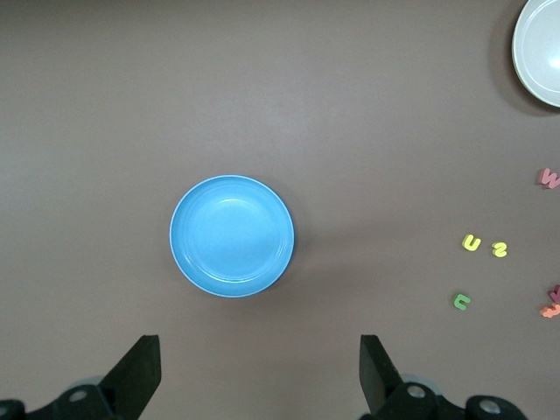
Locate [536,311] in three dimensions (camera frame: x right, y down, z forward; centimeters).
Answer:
(43.6, 16.8, 57.6)

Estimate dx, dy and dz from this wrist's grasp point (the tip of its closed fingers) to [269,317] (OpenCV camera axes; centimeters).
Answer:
(-1.1, 11.4, 41.4)

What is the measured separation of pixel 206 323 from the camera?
1.902 ft

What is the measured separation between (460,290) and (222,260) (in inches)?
15.92

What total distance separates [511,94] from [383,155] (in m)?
0.22

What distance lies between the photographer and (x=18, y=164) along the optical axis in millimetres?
546

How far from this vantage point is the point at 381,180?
54.7cm

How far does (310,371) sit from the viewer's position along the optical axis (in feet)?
1.94

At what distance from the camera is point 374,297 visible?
572 mm

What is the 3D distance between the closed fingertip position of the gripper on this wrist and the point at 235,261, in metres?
0.40

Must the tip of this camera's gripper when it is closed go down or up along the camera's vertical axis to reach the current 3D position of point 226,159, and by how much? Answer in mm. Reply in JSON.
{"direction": "up", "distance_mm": 149}

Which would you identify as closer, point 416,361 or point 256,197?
point 256,197

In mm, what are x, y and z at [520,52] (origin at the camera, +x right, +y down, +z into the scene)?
(363, -247, 513)

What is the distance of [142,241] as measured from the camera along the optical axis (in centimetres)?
56.2

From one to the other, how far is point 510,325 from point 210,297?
20.38 inches

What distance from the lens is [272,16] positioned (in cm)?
51.6

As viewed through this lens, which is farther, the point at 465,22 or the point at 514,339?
the point at 514,339

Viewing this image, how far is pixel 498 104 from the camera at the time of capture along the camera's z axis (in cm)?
53.2

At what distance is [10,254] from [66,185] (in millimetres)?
155

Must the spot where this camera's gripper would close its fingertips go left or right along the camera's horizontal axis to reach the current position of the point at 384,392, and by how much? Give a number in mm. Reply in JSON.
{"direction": "right", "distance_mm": 45}

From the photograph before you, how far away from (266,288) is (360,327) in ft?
0.57

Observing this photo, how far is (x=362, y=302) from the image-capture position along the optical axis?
1.883 ft

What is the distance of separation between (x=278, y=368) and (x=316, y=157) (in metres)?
0.37

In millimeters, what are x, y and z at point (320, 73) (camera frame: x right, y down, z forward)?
(59, -219, 526)

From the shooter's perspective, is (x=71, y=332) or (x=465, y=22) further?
(x=71, y=332)
